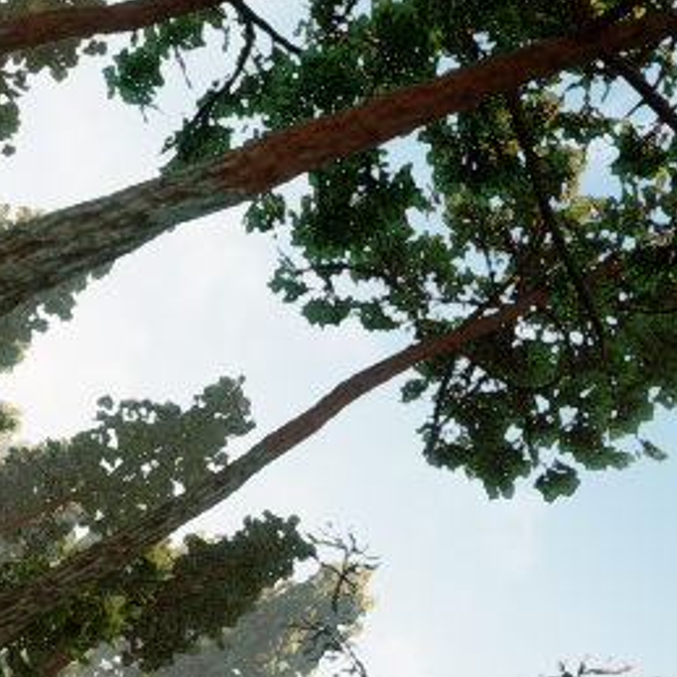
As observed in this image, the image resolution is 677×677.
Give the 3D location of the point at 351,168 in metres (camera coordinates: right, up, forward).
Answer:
(0.15, 3.06, 15.79)

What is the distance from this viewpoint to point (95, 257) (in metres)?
8.61

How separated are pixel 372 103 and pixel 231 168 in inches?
100

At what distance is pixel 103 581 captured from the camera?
3667 cm

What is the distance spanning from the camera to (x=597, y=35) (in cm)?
1302

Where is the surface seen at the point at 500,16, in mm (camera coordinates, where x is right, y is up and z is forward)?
(3020, 6118, 17059)

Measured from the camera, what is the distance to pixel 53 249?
829 centimetres

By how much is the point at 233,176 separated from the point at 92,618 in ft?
97.3

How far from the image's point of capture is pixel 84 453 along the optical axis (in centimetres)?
6602

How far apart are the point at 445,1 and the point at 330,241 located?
21.0 ft

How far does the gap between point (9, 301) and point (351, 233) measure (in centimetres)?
785

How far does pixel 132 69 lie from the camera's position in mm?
19382

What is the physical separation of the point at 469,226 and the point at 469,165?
1202 cm

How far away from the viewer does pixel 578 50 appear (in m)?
13.1

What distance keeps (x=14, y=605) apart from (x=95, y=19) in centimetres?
1209

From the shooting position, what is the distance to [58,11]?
16691 millimetres

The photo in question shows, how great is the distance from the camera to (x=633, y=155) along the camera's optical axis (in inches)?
722

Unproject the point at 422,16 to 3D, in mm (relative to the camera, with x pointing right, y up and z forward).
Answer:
(1675, 6792, 18770)
